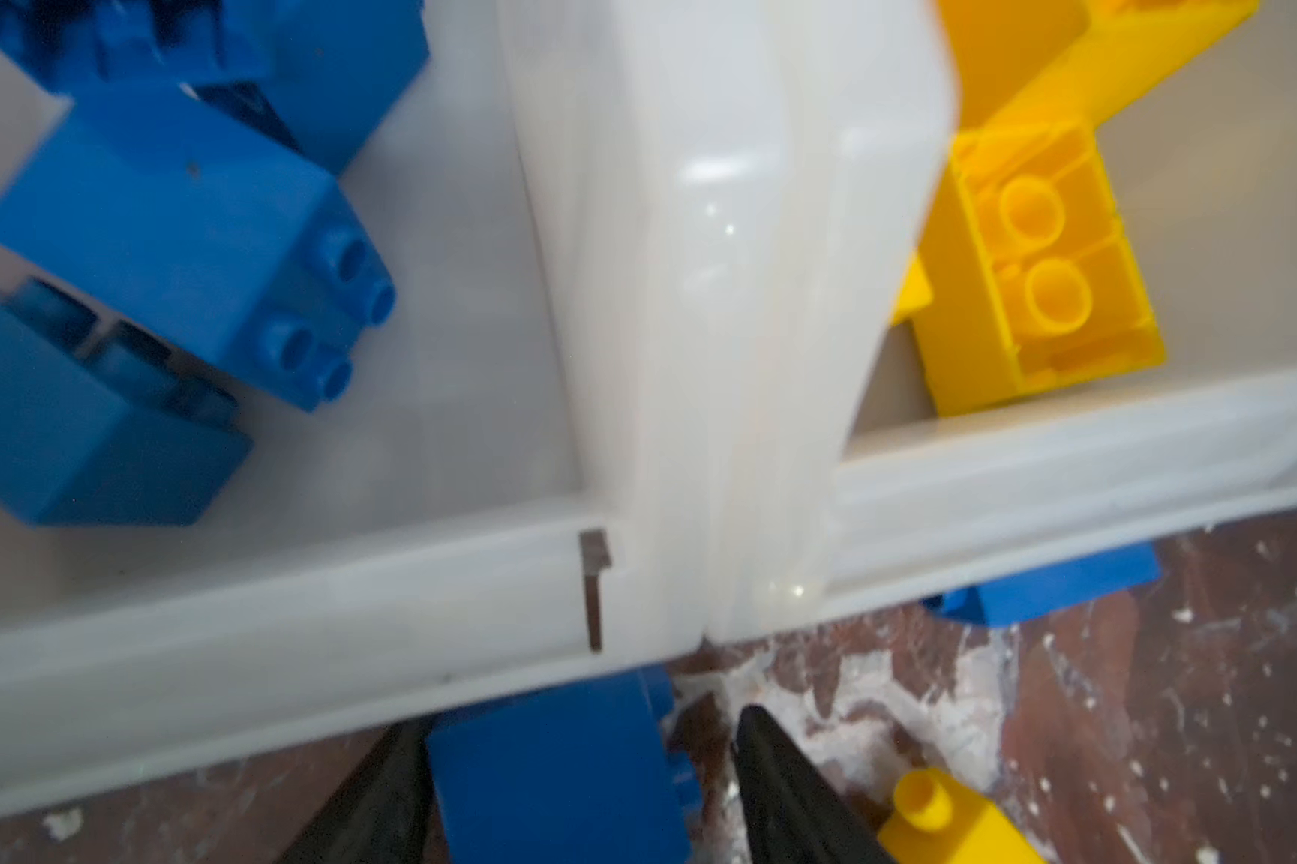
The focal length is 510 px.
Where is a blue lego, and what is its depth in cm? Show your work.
Pixel: (565, 795)
Opposite edges: (443, 824), (691, 767)
Span in the image = √((691 - 443)² + (824 - 767)²) = 254 px
True span ≈ 4.4 cm
Distance from the camera = focal length · true span / span in the image = 510 · 4.4 / 254 = 8.8 cm
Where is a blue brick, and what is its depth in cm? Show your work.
Pixel: (185, 220)
Opposite edges: (148, 330), (263, 136)
Span in the image = √((263 - 148)² + (330 - 136)²) = 226 px
True span ≈ 3.1 cm
Distance from the camera = focal length · true span / span in the image = 510 · 3.1 / 226 = 7.0 cm
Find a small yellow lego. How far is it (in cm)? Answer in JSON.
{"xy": [950, 838], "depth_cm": 9.0}
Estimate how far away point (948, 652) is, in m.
0.109
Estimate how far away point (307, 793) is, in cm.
9.6
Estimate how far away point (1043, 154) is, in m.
0.100
